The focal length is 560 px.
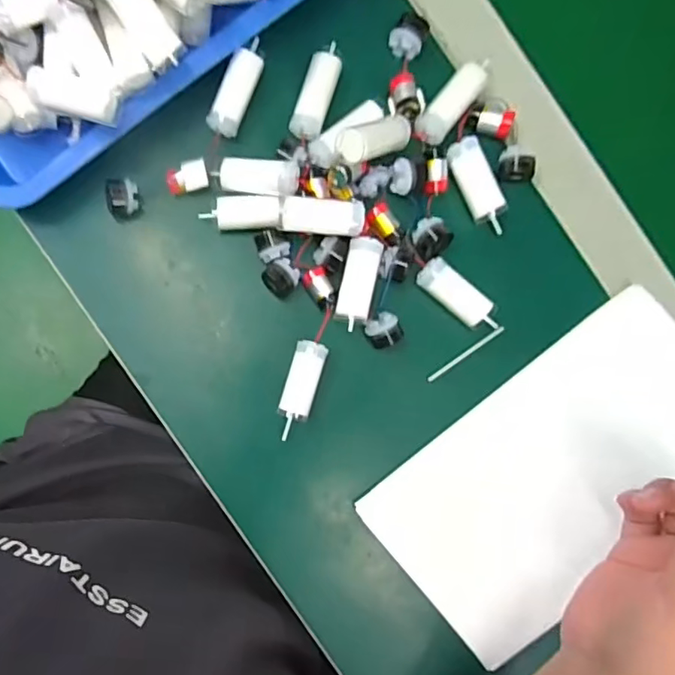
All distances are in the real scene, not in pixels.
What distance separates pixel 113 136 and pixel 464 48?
0.777 feet

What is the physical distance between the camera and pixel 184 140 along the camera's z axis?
37.5cm

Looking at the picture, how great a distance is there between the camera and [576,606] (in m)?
0.338

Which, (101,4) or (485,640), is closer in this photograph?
(101,4)

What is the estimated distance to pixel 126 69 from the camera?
32.6cm

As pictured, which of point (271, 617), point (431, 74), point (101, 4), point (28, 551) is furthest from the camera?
point (431, 74)

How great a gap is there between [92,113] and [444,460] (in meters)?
0.335

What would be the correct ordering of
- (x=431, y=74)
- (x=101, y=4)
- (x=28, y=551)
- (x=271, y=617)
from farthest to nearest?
(x=431, y=74) → (x=271, y=617) → (x=101, y=4) → (x=28, y=551)

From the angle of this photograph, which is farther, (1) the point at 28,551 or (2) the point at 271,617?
(2) the point at 271,617

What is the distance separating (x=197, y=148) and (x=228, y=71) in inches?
1.94

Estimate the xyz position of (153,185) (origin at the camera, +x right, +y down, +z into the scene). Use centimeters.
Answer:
(-12.8, -10.3, 37.6)

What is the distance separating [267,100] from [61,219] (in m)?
0.161

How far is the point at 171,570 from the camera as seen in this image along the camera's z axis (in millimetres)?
286

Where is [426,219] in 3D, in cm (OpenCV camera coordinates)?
(5.2, -7.3, 39.0)

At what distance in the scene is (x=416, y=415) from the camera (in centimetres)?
39.2

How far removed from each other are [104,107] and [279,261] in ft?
0.449

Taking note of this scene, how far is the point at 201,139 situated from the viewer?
0.375 m

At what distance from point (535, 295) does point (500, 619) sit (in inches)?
8.86

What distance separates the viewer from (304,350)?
36.9cm

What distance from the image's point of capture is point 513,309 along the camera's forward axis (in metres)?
0.404

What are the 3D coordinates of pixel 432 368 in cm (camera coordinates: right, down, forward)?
(5.9, 2.4, 39.5)

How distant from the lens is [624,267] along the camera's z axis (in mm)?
425

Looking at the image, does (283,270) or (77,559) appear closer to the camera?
(77,559)
